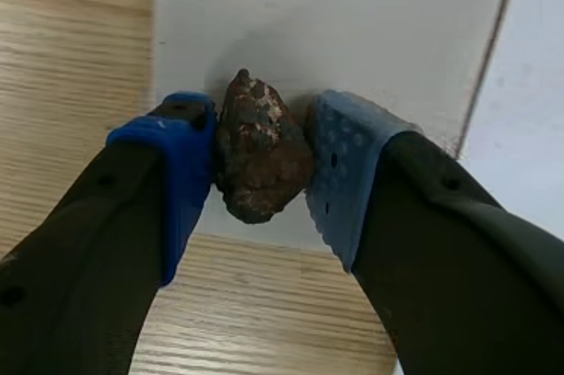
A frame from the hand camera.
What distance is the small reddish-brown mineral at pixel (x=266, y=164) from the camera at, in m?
0.125 m
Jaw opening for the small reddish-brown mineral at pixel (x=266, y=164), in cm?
2.0 cm
